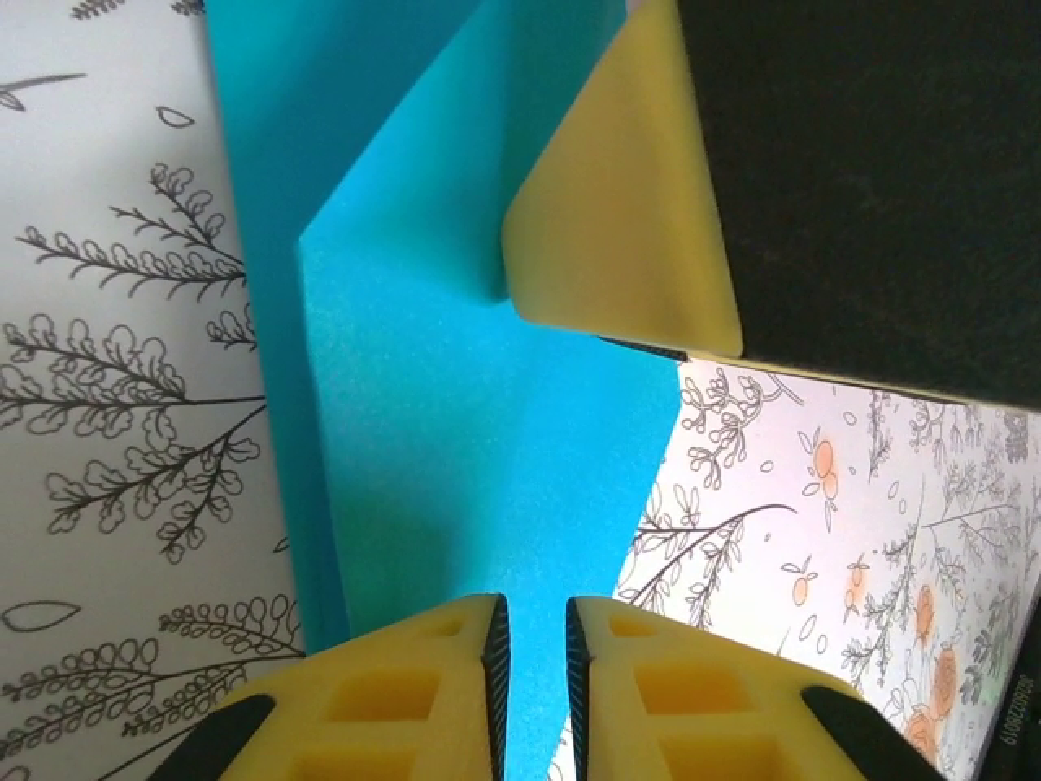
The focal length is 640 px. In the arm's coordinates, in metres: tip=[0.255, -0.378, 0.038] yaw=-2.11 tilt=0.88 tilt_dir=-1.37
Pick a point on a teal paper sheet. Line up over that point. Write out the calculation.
Teal paper sheet: at (472, 448)
Where the gripper would land: (459, 600)
Error right in the image ≈ 0.002 m
Error up in the image ≈ 0.026 m
Image right, in the arm's axes = (cos(yaw), sin(yaw)) = (cos(-2.11), sin(-2.11)) = (-0.513, -0.858)
Image up, in the arm's axes = (-sin(yaw), cos(yaw)) = (0.858, -0.513)
Move = error right * image right + error up * image up = 0.002 * (-0.513, -0.858) + 0.026 * (0.858, -0.513) = (0.021, -0.015) m
Goal = tip + move = (0.255, -0.378) + (0.021, -0.015) = (0.276, -0.393) m
Distance to move = sqrt(0.021^2 + (-0.015)^2) = 0.026 m
Lined up before the move (within 0.02 m)? 0.026 >= 0.02, so no
